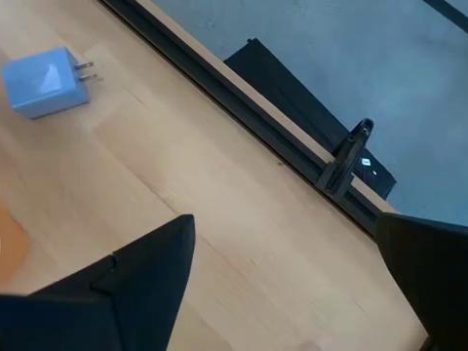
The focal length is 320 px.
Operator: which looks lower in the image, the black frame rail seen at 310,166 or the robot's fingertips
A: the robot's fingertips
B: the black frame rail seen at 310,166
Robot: A
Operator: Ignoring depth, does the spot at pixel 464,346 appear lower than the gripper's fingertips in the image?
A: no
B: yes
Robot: B
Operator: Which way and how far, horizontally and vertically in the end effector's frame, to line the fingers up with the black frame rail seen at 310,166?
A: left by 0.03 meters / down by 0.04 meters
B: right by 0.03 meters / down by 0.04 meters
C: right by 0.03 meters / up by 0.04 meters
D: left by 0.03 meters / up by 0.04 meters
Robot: B
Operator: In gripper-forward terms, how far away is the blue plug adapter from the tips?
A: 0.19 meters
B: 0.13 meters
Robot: A
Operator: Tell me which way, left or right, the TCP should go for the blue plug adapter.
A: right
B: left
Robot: B
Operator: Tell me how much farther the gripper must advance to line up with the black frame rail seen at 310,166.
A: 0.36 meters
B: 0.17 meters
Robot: B
